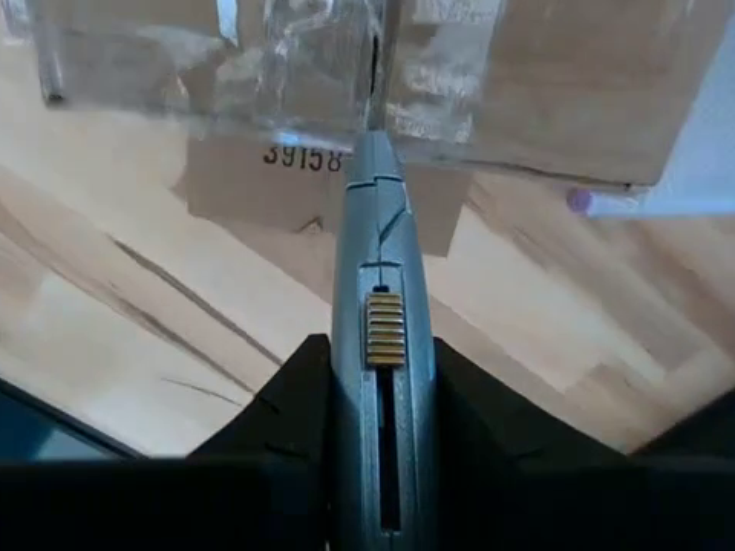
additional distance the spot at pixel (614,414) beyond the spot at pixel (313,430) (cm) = 29
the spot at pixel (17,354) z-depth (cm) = 31
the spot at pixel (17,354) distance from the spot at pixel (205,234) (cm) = 16
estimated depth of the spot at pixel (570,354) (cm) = 33
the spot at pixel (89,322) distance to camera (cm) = 30
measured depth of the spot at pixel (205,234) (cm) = 27
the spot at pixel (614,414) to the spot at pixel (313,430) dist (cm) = 35
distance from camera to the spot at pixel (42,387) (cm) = 33
